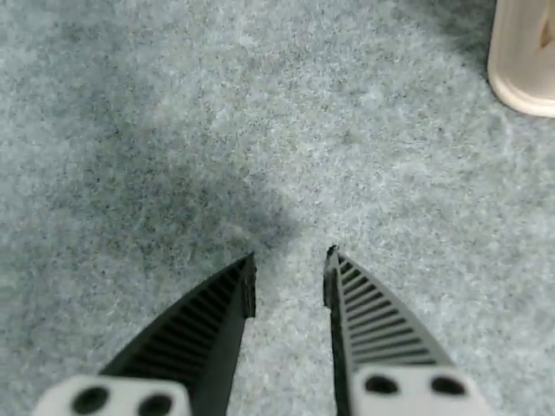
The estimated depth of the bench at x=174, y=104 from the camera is 0.164 m.
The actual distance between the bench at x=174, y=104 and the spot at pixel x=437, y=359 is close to 0.135 m.
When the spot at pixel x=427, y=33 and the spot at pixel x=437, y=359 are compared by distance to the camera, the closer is the spot at pixel x=437, y=359.
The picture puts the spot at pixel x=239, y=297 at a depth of 0.115 m.
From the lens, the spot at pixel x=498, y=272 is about 0.145 m away.
